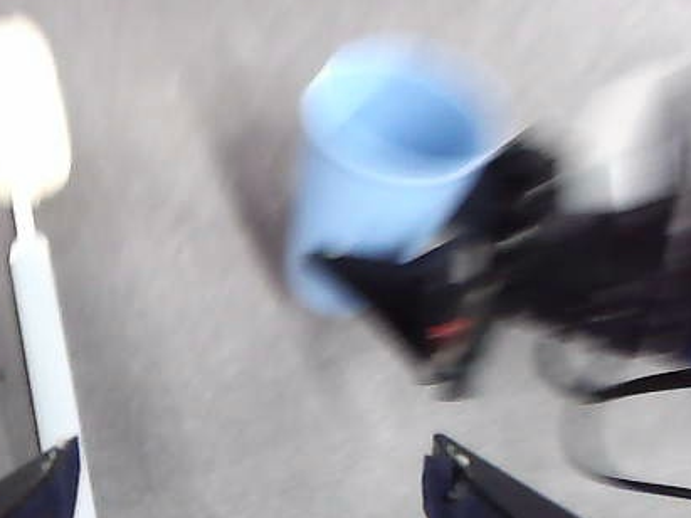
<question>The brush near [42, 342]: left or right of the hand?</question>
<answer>Left</answer>
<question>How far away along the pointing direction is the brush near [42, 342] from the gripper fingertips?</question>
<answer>8.5 in</answer>
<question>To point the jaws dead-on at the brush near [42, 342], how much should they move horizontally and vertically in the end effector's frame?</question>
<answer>Left: 3.9 in and down: 2.7 in</answer>
